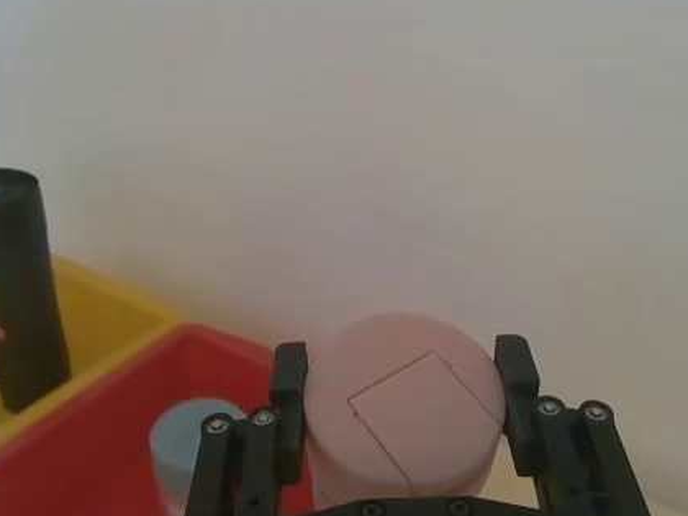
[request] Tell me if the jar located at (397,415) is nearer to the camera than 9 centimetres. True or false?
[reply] false
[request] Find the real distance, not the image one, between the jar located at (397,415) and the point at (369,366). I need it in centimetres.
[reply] approx. 1.5 centimetres
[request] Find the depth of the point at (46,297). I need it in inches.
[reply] approx. 16.3 inches
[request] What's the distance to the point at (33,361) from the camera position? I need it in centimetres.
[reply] approx. 42.4 centimetres
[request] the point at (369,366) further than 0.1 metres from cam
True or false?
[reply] true
